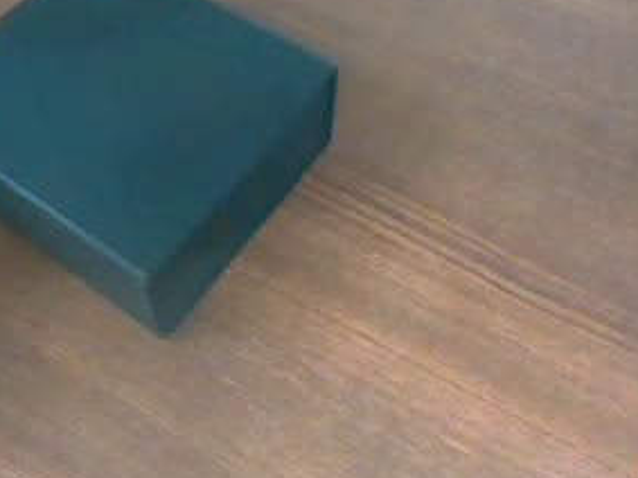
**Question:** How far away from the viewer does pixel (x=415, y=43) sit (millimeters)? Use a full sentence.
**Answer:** From the lens, pixel (x=415, y=43) is about 577 millimeters away.

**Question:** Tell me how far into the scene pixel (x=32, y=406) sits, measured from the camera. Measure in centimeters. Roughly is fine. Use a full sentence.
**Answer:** Pixel (x=32, y=406) appears at a camera distance of 43 centimeters.

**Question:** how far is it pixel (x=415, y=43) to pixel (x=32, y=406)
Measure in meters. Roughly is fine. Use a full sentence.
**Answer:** The distance from pixel (x=415, y=43) to pixel (x=32, y=406) is 0.38 meters.

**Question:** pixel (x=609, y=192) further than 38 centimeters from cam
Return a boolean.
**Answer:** True

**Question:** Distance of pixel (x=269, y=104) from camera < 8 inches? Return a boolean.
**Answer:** False

